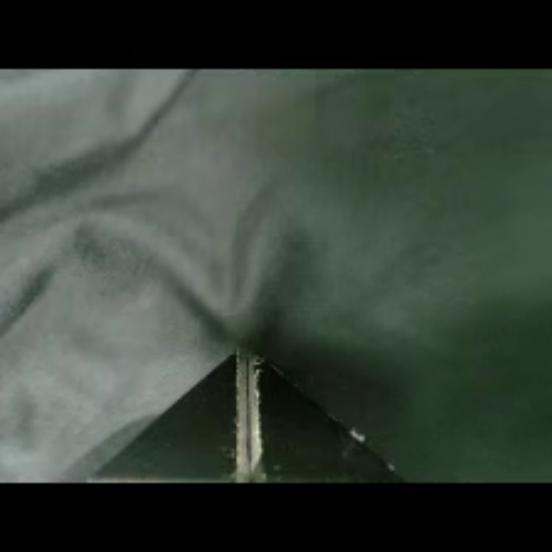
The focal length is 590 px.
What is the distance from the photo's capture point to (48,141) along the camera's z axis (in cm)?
16.6

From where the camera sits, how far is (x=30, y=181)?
6.77 inches

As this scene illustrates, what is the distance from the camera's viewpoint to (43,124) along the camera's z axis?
0.165 m
